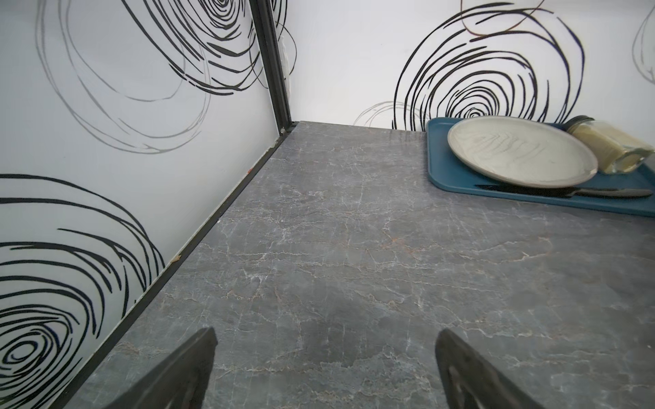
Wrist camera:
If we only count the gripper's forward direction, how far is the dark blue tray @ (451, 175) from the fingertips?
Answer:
28.8 centimeters
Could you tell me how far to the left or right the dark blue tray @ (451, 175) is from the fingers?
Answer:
right 20.4 centimeters
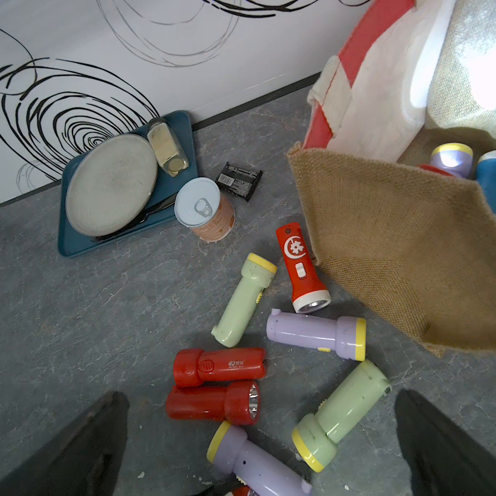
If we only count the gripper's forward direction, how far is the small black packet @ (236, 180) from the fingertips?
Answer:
39.5 centimeters
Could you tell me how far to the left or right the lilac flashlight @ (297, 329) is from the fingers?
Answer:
right 4.0 centimeters
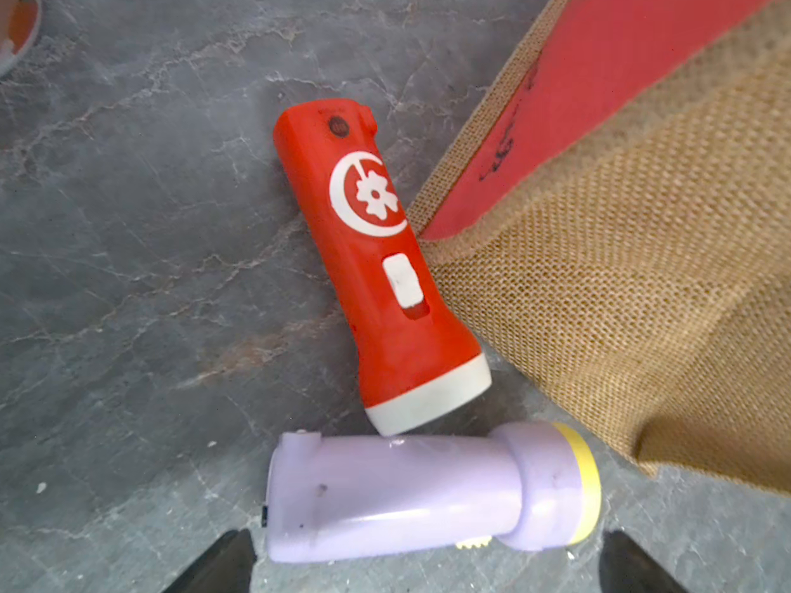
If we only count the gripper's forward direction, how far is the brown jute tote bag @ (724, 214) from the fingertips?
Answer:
5.2 centimeters
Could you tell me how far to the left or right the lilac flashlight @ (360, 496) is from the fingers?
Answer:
left 2.1 centimeters
